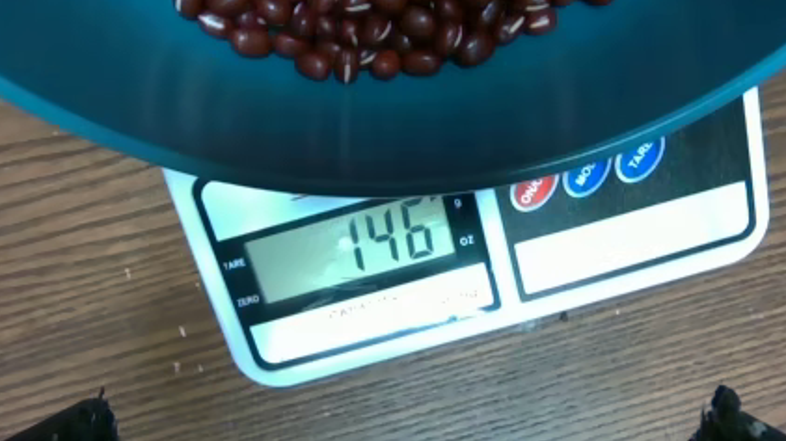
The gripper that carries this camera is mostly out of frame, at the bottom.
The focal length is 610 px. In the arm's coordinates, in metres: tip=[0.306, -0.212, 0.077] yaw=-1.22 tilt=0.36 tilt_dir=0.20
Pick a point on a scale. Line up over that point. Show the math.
Scale: pixel (352, 280)
Where the gripper would land: (401, 322)
Offset right in the picture ≈ -0.013 m
Offset up in the picture ≈ 0.012 m
Picture right, in the arm's axes = (cos(yaw), sin(yaw)) = (cos(-1.22), sin(-1.22)) = (0.344, -0.939)
Picture up, in the arm's axes = (-sin(yaw), cos(yaw)) = (0.939, 0.344)
Move = offset right × picture right + offset up × picture up = -0.013 × (0.344, -0.939) + 0.012 × (0.939, 0.344) = (0.007, 0.016) m
Target = tip + move = (0.306, -0.212) + (0.007, 0.016) = (0.313, -0.196) m
Length of the move = √(0.007² + 0.016²) = 0.017 m
Lined up already (within 0.02 m)? 0.017 < 0.02, so yes
